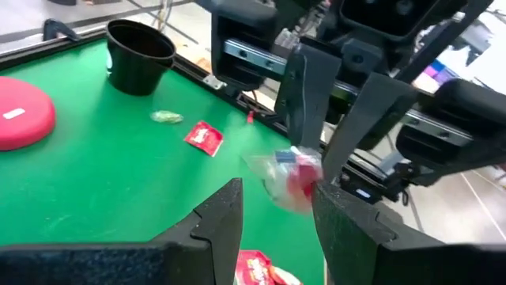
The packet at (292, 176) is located 1.2 centimetres from the end effector's fingertips.
